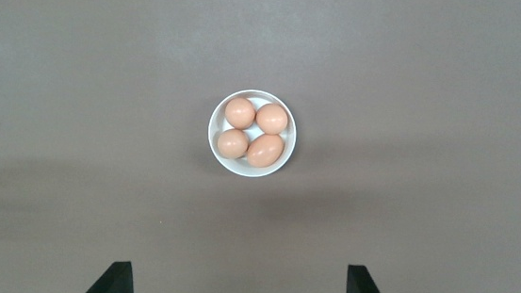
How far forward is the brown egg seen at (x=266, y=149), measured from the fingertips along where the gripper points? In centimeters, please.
33.1 cm
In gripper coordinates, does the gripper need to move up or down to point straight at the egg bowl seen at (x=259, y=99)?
Up
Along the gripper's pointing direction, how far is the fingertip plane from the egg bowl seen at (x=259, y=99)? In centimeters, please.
35.8 cm
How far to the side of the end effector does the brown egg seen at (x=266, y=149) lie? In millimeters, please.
Right by 13 mm
